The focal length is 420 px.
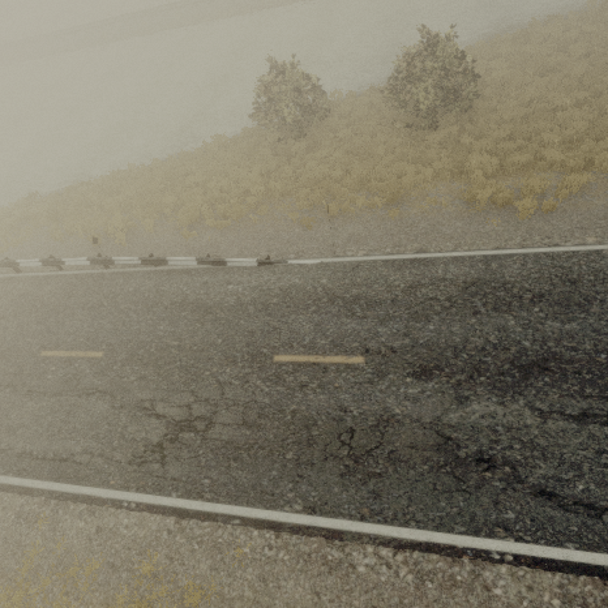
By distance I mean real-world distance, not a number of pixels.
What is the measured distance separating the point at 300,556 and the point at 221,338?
5638 mm

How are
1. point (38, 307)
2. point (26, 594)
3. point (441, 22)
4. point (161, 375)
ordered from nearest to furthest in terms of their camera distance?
point (26, 594) → point (161, 375) → point (38, 307) → point (441, 22)

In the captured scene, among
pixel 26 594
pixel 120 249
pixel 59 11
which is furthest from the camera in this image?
pixel 59 11

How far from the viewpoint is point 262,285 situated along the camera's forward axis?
12427mm

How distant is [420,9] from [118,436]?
29026 mm

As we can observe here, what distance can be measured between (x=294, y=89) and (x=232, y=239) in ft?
21.9

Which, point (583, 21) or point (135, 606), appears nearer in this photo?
point (135, 606)

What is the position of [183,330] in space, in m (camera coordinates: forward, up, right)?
(11.71, -0.78, -3.48)

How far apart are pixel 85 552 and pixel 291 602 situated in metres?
4.56

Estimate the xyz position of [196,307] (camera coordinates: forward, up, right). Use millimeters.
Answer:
(12262, -114, -3245)

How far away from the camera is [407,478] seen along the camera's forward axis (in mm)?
8190

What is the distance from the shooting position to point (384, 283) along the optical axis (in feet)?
38.1

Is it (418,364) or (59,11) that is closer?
(418,364)

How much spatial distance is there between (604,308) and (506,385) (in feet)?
10.1

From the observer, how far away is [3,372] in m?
11.9

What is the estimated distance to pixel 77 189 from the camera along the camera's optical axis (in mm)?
18864

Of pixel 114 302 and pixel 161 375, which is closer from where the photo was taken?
pixel 161 375

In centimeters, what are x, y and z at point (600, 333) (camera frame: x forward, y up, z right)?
(949, -66, 637)

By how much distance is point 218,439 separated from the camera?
9363 millimetres

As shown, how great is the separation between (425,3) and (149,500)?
102 feet

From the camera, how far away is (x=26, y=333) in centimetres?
1284

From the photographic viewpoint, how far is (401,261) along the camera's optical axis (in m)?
12.1

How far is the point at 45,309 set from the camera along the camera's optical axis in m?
13.5
